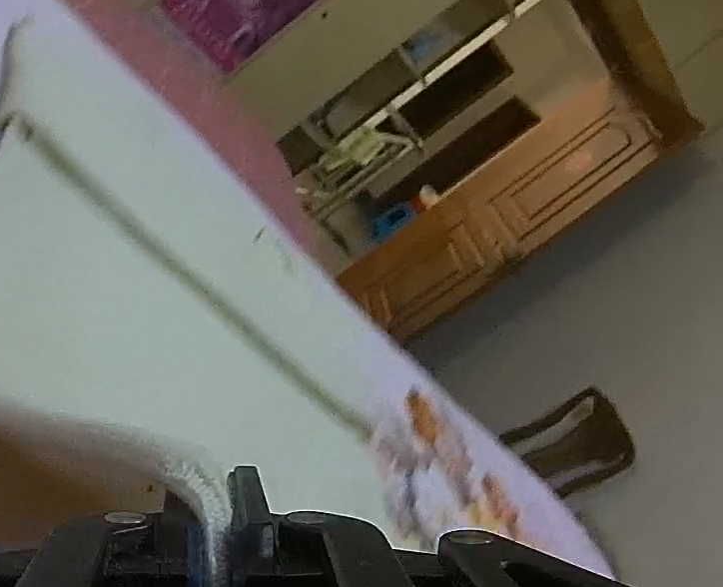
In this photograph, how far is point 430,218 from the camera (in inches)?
164.03

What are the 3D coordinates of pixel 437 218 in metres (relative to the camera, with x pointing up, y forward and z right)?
(0.411, 4.103, 0.426)

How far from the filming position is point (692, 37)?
308.8cm

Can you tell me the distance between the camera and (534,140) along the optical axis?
3.953 m

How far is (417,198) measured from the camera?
5.770m

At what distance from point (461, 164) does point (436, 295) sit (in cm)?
224.7

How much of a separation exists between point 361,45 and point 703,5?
1633mm

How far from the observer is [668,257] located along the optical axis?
3184 mm

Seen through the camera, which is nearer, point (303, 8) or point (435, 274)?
point (303, 8)

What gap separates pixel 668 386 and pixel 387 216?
10.987ft

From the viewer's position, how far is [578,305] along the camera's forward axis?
335.2cm

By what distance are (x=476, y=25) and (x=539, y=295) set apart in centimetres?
128.9

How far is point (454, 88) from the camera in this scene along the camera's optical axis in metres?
5.346

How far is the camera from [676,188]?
3363mm

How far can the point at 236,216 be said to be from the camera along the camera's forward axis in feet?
1.695

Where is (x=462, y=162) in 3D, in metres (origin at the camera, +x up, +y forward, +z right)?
(0.989, 5.619, 0.790)

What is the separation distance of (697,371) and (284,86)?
2.023 meters

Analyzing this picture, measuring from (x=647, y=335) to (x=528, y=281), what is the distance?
74.5 cm

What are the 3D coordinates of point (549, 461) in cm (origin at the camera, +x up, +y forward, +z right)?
(-67.2, 293.9, 78.5)
